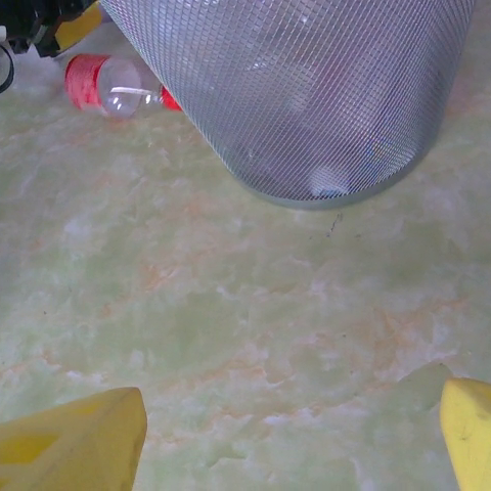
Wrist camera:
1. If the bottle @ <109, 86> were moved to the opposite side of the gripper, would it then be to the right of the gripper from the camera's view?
yes
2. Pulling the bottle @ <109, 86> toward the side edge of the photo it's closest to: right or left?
left
